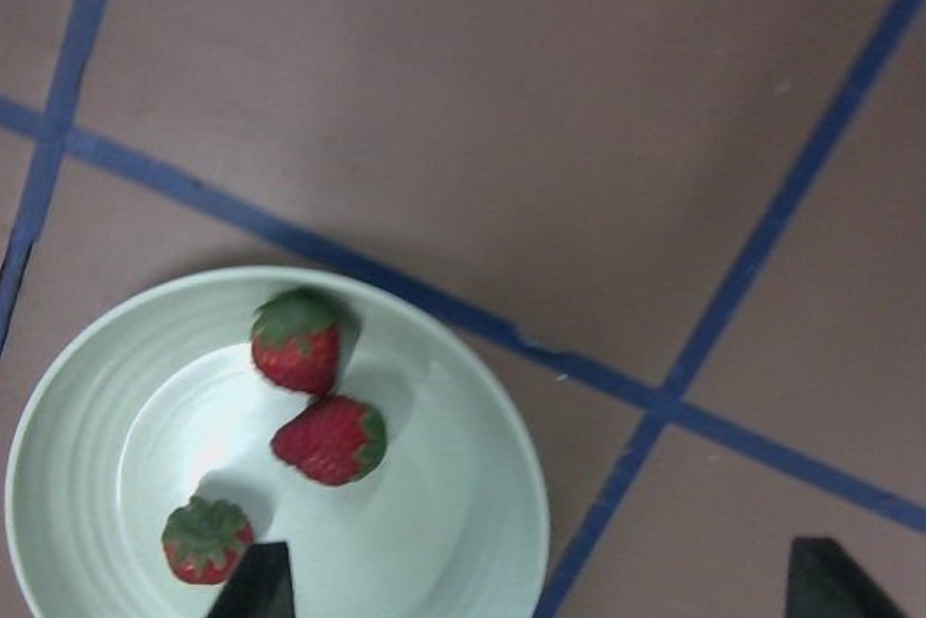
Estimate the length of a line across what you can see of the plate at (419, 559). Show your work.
Physical span: about 19.3 cm
Edges: (26, 408), (538, 597)
Span in the image = sqrt((538 - 26)^2 + (597 - 408)^2) = 546 px
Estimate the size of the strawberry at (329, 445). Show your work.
Physical span: about 3.3 cm
Edges: (300, 469), (376, 409)
Span in the image = sqrt((376 - 300)^2 + (469 - 409)^2) = 97 px
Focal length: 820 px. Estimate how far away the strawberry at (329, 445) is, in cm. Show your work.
Depth = focal length * physical span / span in the image = 820 * 3.3 / 97 = 27.9 cm
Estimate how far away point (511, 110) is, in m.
0.276
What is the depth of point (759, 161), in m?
0.281
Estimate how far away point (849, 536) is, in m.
0.324
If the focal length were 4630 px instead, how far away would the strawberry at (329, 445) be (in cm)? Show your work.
Depth = focal length * physical span / span in the image = 4630 * 3.3 / 97 = 157.5 cm
